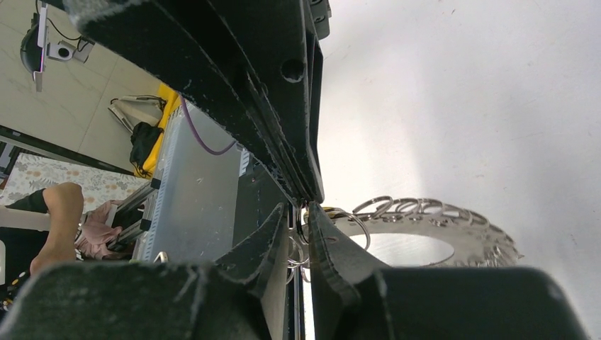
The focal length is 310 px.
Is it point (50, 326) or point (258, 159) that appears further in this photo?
point (258, 159)

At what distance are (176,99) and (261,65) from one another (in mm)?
2714

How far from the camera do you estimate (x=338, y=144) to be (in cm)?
43.1

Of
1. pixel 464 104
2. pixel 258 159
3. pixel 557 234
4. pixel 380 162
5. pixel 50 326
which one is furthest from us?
pixel 380 162

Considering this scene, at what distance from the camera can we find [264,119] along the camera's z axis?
11.1 centimetres

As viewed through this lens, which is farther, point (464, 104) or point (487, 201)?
point (464, 104)

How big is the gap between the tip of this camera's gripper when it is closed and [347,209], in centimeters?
23.7

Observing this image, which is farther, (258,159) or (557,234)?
(557,234)

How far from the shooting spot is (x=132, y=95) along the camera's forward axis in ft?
9.00

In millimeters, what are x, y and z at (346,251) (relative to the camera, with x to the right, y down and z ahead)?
(13, 22, 87)

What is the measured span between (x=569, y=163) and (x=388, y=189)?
0.16 m

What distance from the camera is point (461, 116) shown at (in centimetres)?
32.1

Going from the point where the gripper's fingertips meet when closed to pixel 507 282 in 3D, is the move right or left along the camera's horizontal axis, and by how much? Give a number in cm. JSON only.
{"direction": "right", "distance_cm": 2.3}

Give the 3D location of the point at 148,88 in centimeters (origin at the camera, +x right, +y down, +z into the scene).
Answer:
(-142.3, -78.8, 283.5)

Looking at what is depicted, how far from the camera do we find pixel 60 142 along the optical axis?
2342mm

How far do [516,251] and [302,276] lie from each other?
23.2cm

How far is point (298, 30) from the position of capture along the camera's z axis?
8.5cm

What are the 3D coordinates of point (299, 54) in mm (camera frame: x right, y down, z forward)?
(0, -36, 92)

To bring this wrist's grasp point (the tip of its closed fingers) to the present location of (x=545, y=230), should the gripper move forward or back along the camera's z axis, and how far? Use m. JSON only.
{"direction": "forward", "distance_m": 0.087}

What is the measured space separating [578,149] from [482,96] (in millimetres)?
99

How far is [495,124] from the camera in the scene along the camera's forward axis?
0.964ft

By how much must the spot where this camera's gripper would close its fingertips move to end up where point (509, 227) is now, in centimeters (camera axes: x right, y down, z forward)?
(17.6, 2.8, 10.4)

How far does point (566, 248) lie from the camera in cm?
22.4

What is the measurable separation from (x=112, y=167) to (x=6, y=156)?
651 mm

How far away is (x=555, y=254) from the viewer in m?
0.23

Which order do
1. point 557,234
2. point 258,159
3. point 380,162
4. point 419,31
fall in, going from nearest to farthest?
point 258,159 < point 557,234 < point 380,162 < point 419,31
